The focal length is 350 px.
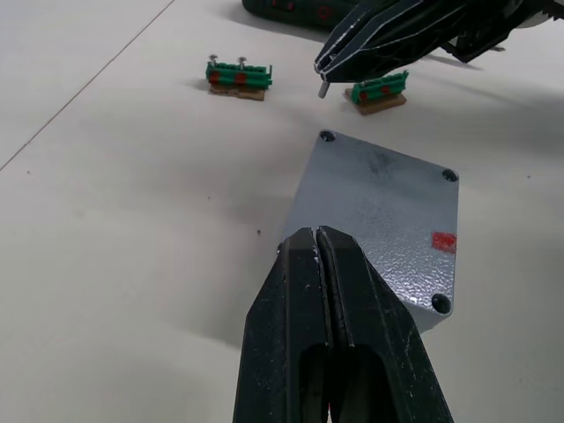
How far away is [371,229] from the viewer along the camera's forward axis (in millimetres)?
139

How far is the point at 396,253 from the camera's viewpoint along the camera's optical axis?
0.134 m

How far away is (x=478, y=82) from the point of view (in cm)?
30.6

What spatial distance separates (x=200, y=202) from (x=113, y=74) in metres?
0.140

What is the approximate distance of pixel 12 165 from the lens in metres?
0.207

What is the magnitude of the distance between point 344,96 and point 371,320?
24.4 cm

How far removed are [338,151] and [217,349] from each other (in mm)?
107

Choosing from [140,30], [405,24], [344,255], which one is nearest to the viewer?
[344,255]

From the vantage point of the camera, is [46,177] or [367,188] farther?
[46,177]

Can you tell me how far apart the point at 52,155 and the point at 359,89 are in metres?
0.211

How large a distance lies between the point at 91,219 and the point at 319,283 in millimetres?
167

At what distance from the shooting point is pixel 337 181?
151 mm

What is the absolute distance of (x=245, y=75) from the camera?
9.98 inches

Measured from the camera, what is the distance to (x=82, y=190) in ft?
0.660

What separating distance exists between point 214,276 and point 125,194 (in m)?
0.075

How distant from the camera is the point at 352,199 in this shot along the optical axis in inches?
5.76

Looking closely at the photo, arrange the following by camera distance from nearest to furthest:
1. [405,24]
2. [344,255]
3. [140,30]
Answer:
[344,255]
[405,24]
[140,30]

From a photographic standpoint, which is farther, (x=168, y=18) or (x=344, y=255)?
(x=168, y=18)

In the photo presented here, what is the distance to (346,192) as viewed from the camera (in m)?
0.148

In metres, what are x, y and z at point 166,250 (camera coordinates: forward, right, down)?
(0.184, -0.062, 0.022)

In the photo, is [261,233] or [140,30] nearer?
[261,233]

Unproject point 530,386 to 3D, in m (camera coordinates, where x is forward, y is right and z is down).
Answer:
(0.167, 0.122, 0.086)

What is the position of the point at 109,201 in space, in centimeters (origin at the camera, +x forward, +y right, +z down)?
(19.9, -9.9, -0.5)
